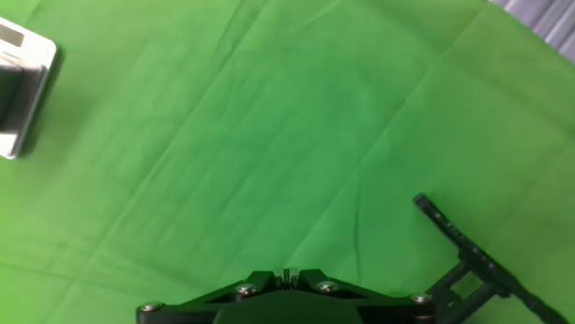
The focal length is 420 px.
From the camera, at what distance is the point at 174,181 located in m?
0.463

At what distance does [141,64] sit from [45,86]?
10.0cm

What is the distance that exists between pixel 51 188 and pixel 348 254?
13.07 inches

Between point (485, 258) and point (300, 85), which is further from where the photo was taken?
point (300, 85)

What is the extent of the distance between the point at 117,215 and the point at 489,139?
1.372 feet

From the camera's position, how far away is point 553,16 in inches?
17.90

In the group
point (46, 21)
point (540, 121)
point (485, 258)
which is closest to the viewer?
point (485, 258)

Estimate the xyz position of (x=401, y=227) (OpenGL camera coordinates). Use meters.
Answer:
(0.131, -0.075, -0.484)

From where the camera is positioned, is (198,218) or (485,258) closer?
(485,258)

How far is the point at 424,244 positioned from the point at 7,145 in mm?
462

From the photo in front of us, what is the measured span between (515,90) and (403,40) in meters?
0.135

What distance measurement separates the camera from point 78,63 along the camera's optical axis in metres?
0.439

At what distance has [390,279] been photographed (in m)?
0.493

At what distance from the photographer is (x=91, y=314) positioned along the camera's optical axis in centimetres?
48.2

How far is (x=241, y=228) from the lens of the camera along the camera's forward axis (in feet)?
1.561

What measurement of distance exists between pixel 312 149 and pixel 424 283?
0.206m

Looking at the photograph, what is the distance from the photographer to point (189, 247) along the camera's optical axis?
476 mm

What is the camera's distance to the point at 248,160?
46.4cm

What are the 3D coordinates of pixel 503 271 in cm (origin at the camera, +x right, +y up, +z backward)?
(18.3, -9.3, -35.9)

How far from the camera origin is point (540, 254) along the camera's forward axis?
0.497 m

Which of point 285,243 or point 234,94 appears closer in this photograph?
point 234,94

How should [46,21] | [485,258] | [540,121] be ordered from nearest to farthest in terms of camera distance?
[485,258], [46,21], [540,121]

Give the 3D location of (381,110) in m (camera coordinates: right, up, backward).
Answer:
(0.103, 0.056, -0.461)
